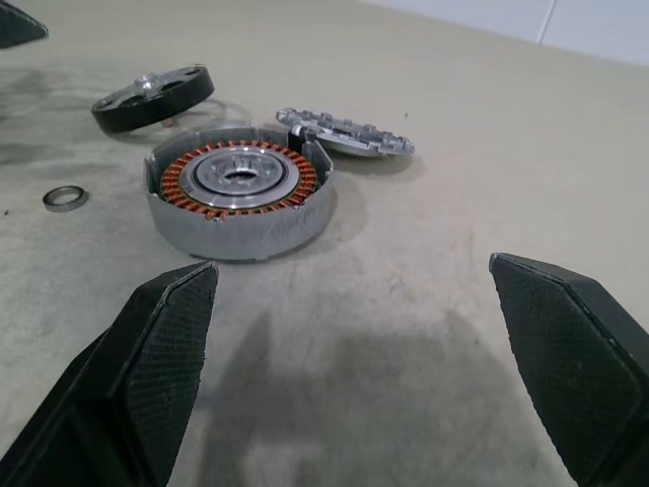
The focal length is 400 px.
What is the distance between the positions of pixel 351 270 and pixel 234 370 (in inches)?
2.63

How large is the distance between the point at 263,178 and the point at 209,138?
0.162 feet

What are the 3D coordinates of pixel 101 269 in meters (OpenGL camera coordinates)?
(-0.093, -0.011, -0.169)

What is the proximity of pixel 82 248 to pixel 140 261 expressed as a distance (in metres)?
0.029

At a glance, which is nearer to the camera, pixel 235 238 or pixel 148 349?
pixel 148 349

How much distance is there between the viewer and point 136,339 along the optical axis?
0.211 ft

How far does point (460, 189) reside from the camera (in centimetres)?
23.1

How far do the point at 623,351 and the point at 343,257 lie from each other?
0.128 metres

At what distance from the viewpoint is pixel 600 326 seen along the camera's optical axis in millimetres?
65

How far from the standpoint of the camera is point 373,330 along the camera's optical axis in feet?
0.500

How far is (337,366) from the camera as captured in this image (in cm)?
14.0

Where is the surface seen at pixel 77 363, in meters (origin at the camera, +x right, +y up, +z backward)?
(-0.038, -0.019, -0.062)

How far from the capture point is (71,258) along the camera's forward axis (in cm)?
17.3

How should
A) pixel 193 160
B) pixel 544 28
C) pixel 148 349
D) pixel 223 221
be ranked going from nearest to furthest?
1. pixel 148 349
2. pixel 223 221
3. pixel 193 160
4. pixel 544 28

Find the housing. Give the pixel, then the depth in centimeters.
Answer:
[239, 200], 17.9 centimeters

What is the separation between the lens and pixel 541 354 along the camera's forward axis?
0.261 feet

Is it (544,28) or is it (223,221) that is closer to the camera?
(223,221)

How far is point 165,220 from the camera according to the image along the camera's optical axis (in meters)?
0.172
